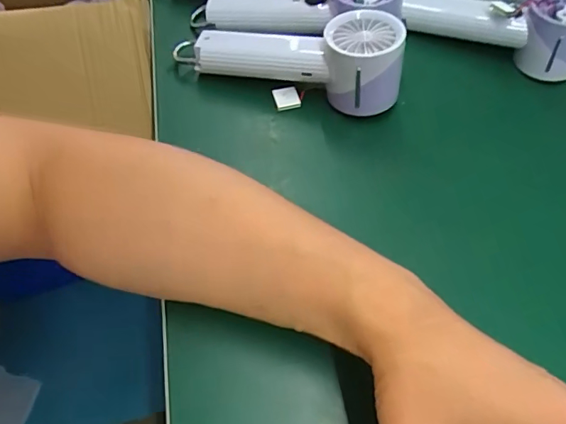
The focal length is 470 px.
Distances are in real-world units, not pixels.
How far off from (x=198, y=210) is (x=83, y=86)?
0.35m

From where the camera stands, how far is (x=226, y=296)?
268mm

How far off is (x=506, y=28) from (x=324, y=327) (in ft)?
1.10

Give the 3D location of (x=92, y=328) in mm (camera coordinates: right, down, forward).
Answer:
(-391, 241, 1003)

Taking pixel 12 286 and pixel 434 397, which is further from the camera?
pixel 12 286

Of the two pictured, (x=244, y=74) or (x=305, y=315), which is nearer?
(x=305, y=315)

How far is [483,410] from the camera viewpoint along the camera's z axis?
194 millimetres

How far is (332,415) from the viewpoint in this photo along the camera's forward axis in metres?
0.28

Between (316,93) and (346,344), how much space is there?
24.2 centimetres

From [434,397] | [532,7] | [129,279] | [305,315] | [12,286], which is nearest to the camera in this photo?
[434,397]

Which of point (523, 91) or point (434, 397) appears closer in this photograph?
point (434, 397)

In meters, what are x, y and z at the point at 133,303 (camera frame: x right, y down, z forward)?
(-0.306, 0.189, 0.991)

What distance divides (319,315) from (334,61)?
0.21m

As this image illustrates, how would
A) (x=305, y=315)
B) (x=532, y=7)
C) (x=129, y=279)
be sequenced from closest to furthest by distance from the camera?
(x=305, y=315) < (x=129, y=279) < (x=532, y=7)

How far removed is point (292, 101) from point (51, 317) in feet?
2.74

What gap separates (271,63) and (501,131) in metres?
0.21

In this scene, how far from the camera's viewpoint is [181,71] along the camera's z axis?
420 mm

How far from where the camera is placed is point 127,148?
0.30 metres

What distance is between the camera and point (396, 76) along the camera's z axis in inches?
14.55

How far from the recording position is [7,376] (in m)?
1.01

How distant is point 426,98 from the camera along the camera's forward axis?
40.6cm

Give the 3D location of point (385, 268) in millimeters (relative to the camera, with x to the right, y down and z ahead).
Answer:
(56, 31, 256)

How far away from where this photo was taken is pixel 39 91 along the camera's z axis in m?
0.53
